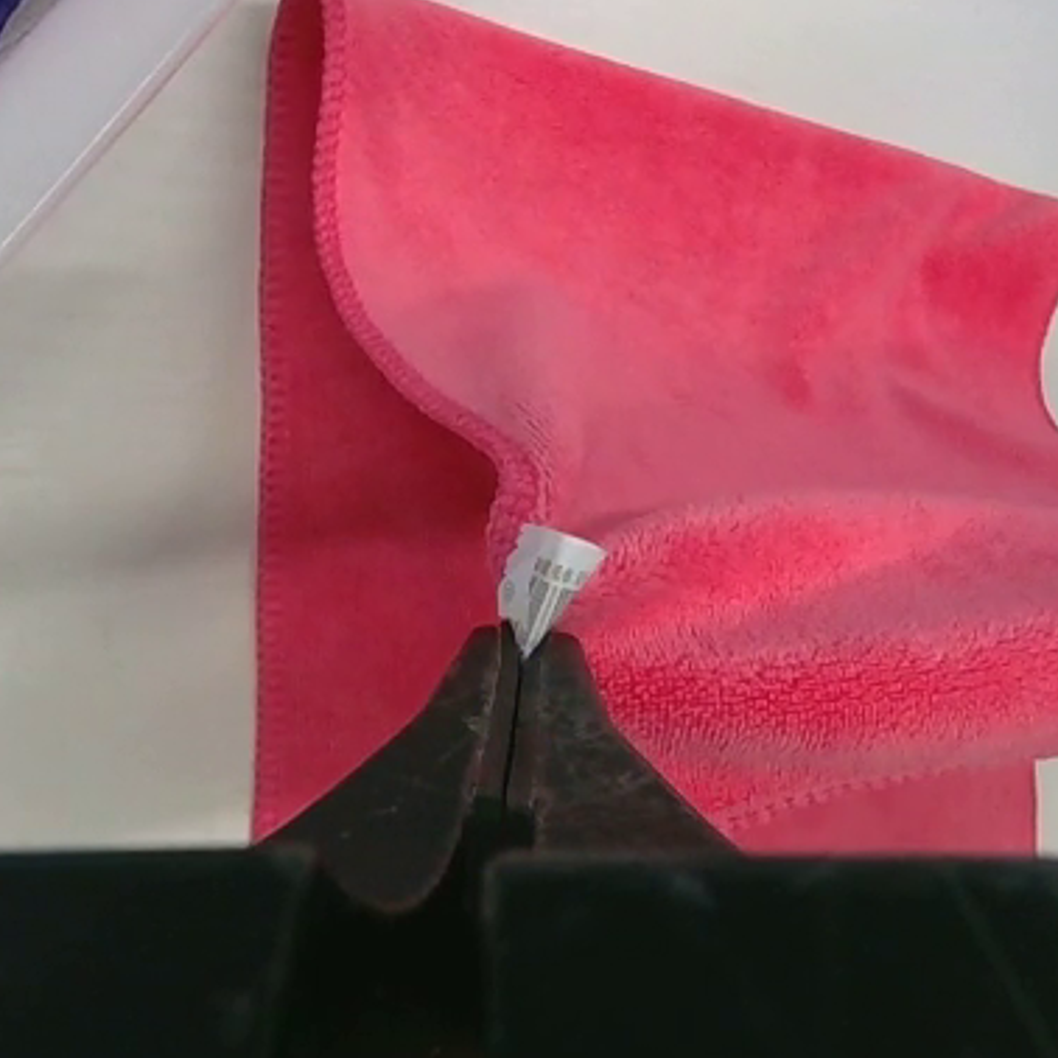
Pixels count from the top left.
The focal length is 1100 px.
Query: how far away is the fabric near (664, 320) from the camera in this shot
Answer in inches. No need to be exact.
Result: 12
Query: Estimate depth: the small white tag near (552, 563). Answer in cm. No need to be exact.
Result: 14
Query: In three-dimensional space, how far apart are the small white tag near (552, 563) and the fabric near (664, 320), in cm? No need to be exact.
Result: 18
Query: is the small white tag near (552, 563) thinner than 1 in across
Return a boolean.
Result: True
